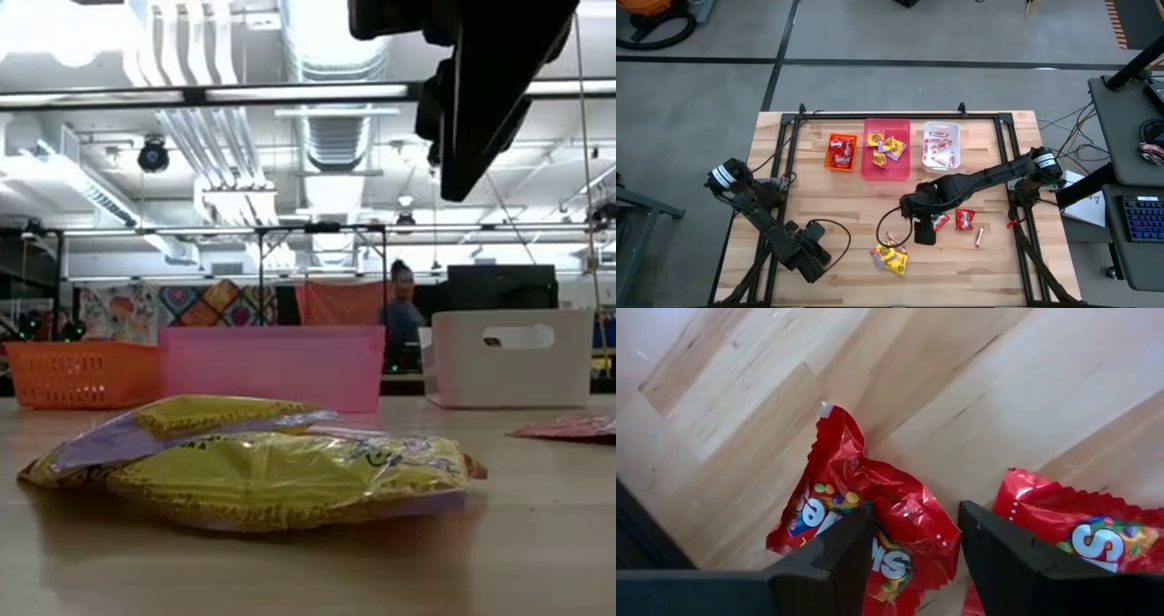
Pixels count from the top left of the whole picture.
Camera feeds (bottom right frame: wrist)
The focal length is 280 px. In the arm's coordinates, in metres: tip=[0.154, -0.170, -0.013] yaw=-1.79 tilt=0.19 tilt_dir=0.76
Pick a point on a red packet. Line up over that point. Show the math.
Red packet: pixel (903, 513)
Going straight down, the gripper lands at: (918, 512)
Error right in the image ≈ -0.004 m
Error up in the image ≈ 0.005 m
Image right, in the arm's axes = (cos(yaw), sin(yaw)) = (cos(-1.79), sin(-1.79)) = (-0.217, -0.976)
Image up, in the arm's axes = (-sin(yaw), cos(yaw)) = (0.976, -0.217)
Move = error right × image right + error up × image up = -0.004 × (-0.217, -0.976) + 0.005 × (0.976, -0.217) = (0.006, 0.003) m
Goal = tip + move = (0.154, -0.170) + (0.006, 0.003) = (0.160, -0.167) m
Distance to move = √(0.006² + 0.003²) = 0.007 m
Lined up already (within 0.02 m)? 0.007 < 0.02, so yes
